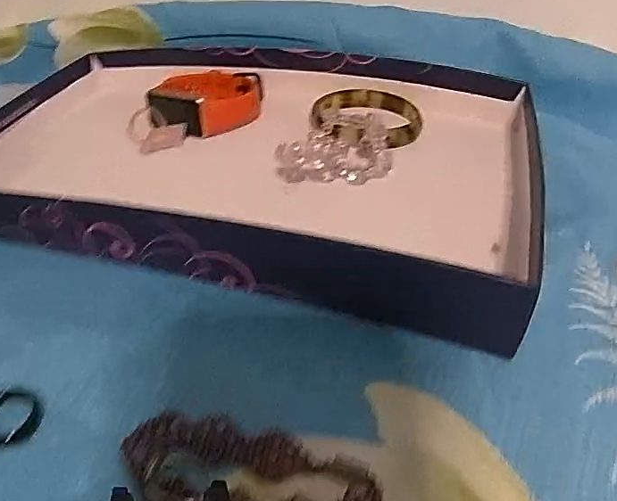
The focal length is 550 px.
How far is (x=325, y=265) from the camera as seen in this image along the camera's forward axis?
0.584ft

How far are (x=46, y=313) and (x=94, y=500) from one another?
8.7 centimetres

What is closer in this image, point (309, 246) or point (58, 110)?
point (309, 246)

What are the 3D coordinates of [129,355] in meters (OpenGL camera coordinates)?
(-0.060, -0.035, -0.174)

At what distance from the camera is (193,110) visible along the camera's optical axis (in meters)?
0.288

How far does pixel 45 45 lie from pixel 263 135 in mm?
303

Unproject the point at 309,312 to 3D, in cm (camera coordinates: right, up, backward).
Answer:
(0.0, -2.1, -19.0)

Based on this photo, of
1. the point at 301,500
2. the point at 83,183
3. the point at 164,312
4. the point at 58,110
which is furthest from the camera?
the point at 58,110

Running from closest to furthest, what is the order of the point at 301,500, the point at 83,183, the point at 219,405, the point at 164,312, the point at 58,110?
the point at 301,500
the point at 219,405
the point at 164,312
the point at 83,183
the point at 58,110

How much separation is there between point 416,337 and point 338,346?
0.088ft

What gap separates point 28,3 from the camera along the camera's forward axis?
0.461m

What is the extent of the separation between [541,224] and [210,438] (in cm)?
13.2

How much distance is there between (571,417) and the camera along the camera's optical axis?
6.10 inches

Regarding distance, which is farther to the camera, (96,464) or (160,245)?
(160,245)

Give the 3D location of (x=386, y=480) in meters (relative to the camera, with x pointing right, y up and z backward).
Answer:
(0.023, -0.060, -0.138)

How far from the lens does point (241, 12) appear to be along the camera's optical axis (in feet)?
1.325

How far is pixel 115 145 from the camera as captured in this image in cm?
29.9

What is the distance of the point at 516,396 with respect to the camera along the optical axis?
16.2 cm

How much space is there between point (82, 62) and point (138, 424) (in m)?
0.306

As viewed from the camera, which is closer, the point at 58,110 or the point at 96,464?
the point at 96,464

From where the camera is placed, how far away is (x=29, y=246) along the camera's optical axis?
22.7 cm

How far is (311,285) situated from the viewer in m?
0.186

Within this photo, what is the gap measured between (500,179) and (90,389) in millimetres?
213
